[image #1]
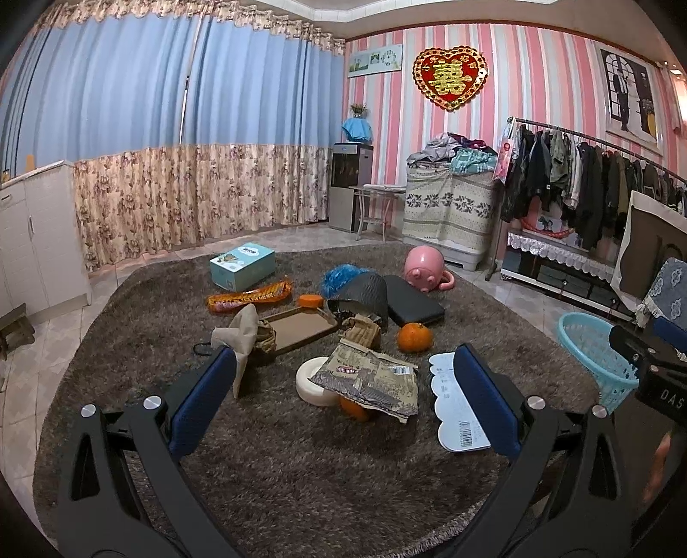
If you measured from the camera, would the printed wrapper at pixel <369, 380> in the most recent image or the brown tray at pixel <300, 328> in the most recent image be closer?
the printed wrapper
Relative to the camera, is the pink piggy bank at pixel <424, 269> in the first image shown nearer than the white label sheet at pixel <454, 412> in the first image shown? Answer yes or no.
no
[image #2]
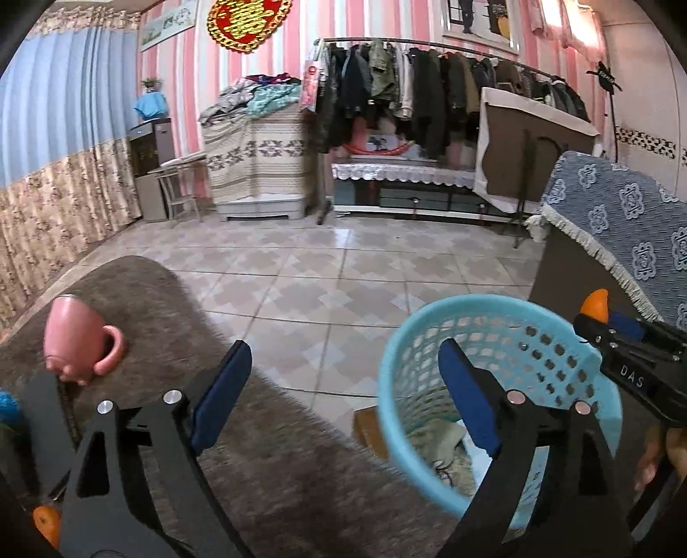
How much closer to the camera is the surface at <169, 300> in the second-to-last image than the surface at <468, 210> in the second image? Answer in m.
1.426 m
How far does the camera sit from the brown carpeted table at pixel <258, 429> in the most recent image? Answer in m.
0.151 m
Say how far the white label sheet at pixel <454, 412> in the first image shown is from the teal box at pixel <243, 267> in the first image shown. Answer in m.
0.386 m
